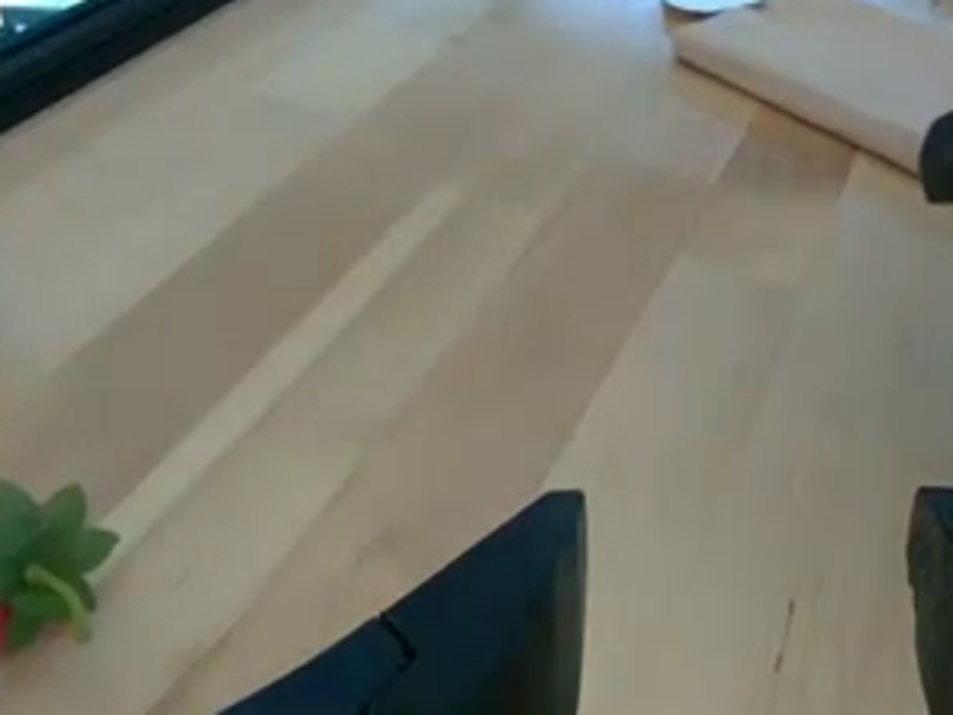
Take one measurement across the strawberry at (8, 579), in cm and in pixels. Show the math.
True size ≈ 3.7 cm
Edge pixels: (2, 653), (17, 486)
Size in the image = sqrt((17 - 2)^2 + (653 - 486)^2) = 168 px
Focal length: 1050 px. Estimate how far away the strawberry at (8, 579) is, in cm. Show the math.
Depth = focal length * true size / size in the image = 1050 * 3.7 / 168 = 23.1 cm
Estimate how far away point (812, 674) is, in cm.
25.8
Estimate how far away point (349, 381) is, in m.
0.310
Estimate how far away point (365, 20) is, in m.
0.486
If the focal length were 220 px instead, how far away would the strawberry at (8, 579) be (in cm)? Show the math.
Depth = focal length * true size / size in the image = 220 * 3.7 / 168 = 4.8 cm
